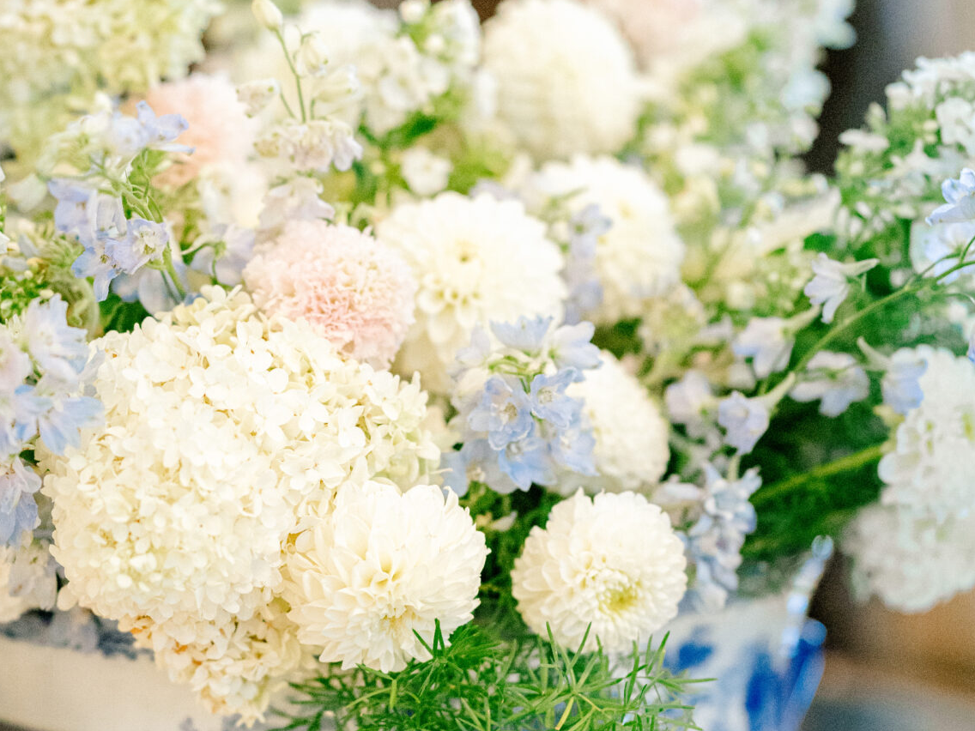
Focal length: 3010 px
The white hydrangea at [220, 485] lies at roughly 1012 millimeters from the camera.
